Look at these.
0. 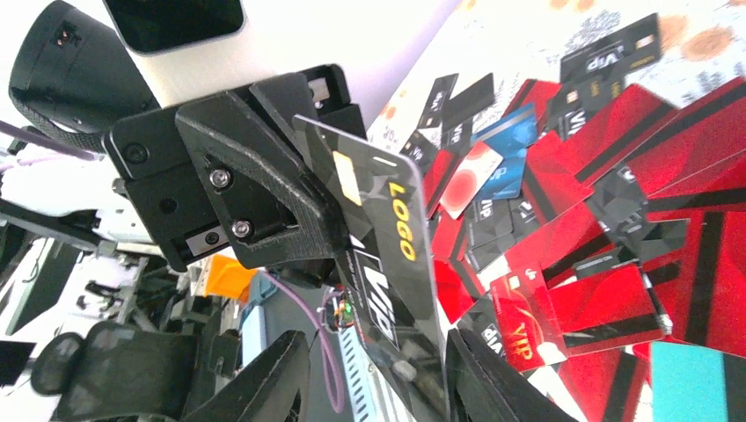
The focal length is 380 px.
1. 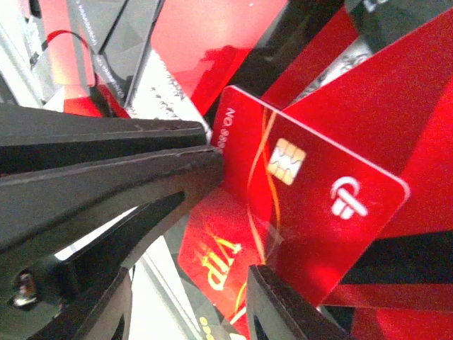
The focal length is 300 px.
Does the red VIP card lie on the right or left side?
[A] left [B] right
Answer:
[B] right
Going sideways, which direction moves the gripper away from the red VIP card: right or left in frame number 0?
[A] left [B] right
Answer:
[A] left
